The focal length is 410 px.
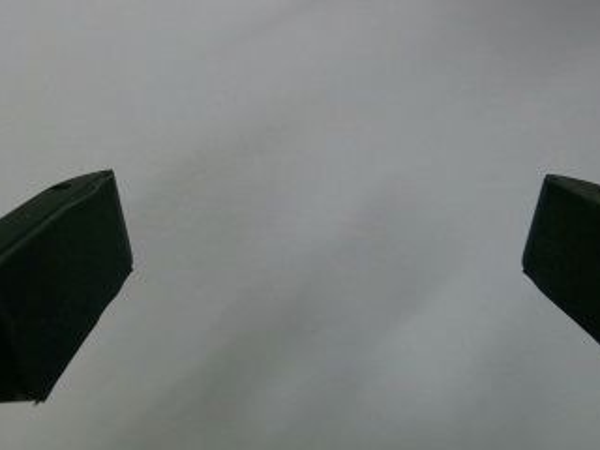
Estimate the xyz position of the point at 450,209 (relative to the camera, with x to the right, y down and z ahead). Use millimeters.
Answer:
(66, -7, 177)

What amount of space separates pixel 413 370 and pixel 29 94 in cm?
22.1

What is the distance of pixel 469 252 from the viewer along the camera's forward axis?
0.169 m

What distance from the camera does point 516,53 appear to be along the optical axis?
217 mm

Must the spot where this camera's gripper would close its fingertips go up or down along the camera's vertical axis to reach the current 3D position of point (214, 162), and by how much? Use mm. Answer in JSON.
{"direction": "up", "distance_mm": 24}

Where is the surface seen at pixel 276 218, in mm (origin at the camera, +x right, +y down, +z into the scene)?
(-10, -3, 175)

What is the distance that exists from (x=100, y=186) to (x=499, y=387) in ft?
0.479

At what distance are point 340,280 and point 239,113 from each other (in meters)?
0.097

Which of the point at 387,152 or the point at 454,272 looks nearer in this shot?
the point at 454,272

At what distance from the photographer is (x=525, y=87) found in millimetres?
207

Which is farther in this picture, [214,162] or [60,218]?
[214,162]

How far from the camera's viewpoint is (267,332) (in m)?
0.154

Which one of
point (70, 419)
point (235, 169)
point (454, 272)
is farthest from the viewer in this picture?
point (235, 169)

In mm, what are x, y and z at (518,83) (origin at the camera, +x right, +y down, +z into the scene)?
(113, -73, 208)

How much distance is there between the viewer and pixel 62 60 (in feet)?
0.704

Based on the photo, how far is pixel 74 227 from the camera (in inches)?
2.85

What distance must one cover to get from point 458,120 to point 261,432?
0.163 meters

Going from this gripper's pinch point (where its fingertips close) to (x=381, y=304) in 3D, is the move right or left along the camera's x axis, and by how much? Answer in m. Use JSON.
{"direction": "right", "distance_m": 0.026}

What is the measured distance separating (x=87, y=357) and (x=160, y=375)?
29 mm

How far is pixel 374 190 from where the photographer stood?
18.1 centimetres

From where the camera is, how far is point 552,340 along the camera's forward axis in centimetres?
15.4

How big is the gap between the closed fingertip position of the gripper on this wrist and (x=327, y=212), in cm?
6.9

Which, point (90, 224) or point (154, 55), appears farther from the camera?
point (154, 55)

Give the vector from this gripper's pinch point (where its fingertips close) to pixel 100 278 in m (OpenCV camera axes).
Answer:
(-0.045, 0.015, -0.027)

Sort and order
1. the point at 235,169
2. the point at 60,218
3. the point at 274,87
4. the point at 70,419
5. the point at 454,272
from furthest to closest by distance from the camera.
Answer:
the point at 274,87 > the point at 235,169 > the point at 454,272 > the point at 70,419 > the point at 60,218

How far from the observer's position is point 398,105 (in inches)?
7.94

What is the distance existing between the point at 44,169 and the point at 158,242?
6.8cm
